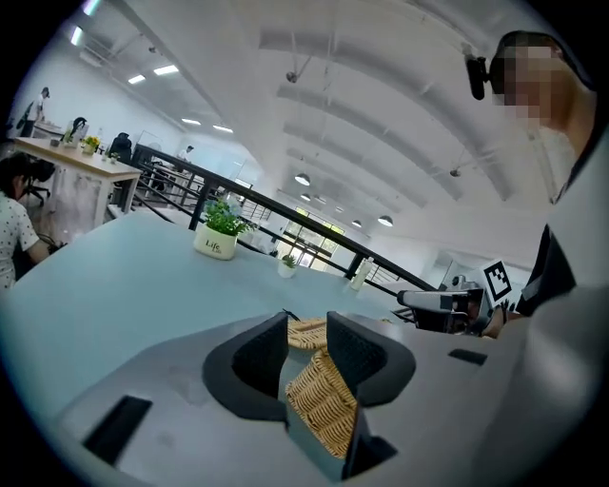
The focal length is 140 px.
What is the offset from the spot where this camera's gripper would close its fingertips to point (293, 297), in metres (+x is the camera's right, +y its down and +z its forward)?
(-0.048, 0.107, 0.302)

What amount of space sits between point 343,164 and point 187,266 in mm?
4994

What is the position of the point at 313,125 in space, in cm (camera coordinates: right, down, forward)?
(18.1, -325.9, 330.6)

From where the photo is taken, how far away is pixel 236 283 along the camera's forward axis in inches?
13.02

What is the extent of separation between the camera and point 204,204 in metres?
1.076

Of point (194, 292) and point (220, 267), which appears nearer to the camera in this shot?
point (194, 292)

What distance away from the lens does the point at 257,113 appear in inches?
101.84

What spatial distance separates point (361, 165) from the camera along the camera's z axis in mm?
3962

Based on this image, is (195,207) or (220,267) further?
(195,207)

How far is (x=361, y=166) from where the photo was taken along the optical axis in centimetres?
403.0

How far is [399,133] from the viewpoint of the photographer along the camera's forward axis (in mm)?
2350

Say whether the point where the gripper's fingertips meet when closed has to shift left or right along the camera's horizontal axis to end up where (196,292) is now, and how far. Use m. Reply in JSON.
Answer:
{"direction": "left", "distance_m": 0.221}

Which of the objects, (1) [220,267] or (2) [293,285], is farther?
(2) [293,285]

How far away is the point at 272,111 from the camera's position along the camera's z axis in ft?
9.703

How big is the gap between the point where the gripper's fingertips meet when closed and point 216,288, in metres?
0.265

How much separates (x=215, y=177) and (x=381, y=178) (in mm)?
4582

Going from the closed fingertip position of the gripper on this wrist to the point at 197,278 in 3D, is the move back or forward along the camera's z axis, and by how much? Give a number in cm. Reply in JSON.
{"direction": "forward", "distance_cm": 15.6}

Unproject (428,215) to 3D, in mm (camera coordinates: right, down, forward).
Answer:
(4233, -976, 4100)

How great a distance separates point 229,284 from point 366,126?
12.684ft

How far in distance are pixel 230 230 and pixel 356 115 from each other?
3761 millimetres

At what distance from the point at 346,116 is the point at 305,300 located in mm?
3807

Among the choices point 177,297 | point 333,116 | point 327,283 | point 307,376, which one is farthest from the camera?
point 333,116

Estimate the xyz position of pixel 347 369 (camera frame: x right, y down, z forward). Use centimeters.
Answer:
(2.5, 7.9, 7.1)

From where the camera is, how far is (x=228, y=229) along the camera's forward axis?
0.388m

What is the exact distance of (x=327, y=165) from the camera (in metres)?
4.750

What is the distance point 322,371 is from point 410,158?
4.126 m

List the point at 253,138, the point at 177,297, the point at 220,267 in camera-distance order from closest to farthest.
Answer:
1. the point at 177,297
2. the point at 220,267
3. the point at 253,138
